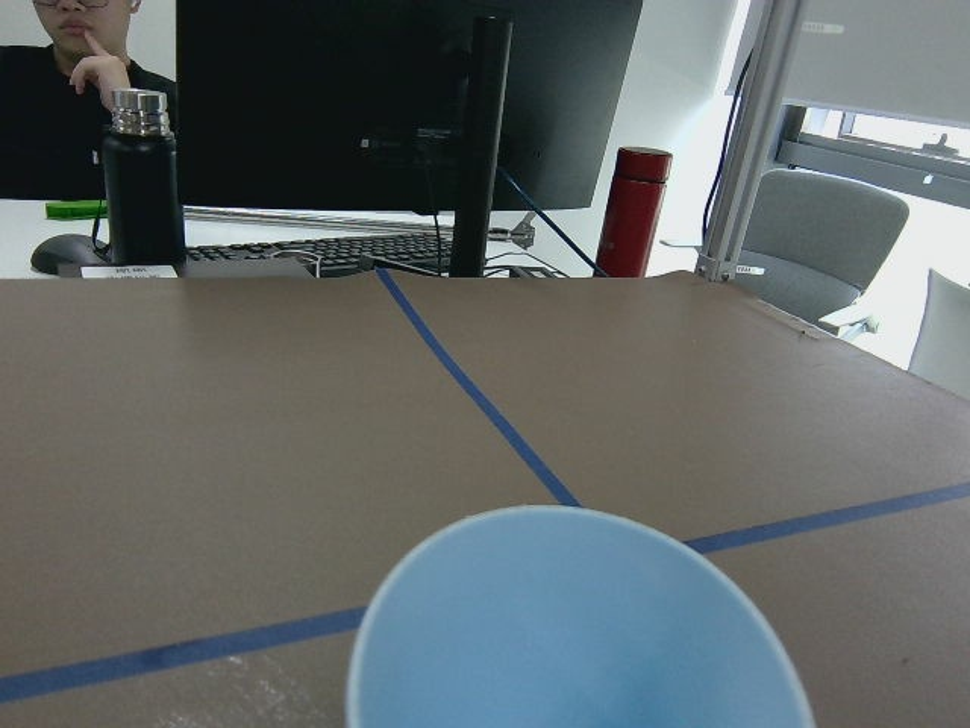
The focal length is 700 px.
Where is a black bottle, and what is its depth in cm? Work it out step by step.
Pixel: (146, 220)
Edge pixels: (133, 88), (149, 263)
Apparent span = √((149 - 133)² + (263 - 88)²) = 176 px
Real span ≈ 16.1 cm
Depth = focal length · real span / apparent span = 700 · 16.1 / 176 = 64.0 cm
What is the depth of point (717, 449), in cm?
42.9
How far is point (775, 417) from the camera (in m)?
0.483
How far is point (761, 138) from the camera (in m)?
0.715
